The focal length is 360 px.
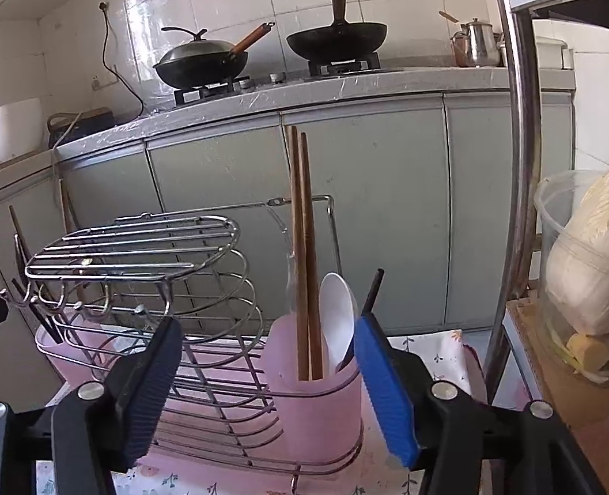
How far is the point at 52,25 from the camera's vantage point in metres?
1.211

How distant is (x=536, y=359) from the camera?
1.009 feet

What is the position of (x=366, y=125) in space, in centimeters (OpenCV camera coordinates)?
(14.7, -27.9, 78.4)

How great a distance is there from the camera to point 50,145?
1120 mm

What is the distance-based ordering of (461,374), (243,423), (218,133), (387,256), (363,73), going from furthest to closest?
(387,256) > (218,133) > (363,73) > (461,374) > (243,423)

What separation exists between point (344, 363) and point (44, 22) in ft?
6.912

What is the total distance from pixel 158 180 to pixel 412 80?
0.717 m

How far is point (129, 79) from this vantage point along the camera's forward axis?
1330 mm

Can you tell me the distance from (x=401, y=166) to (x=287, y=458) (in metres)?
0.714

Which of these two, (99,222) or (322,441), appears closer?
(322,441)

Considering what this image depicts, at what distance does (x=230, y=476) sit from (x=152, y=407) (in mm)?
222

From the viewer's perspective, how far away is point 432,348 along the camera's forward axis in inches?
14.49

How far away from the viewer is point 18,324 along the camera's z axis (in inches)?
30.05

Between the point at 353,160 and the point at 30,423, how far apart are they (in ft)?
2.713

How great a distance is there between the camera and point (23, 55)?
116.6 cm

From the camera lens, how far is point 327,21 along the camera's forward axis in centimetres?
114.4

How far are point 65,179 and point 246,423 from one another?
1.068 meters

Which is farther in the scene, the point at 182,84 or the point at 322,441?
the point at 182,84

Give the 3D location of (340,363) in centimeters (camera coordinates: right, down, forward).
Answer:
(2.1, 6.5, 19.2)

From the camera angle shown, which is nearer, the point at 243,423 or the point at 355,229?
the point at 243,423

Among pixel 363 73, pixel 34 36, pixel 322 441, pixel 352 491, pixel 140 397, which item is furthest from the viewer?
pixel 34 36

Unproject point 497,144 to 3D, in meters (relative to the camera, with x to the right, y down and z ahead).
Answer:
(0.477, -0.240, 0.750)

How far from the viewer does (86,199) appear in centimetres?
99.1
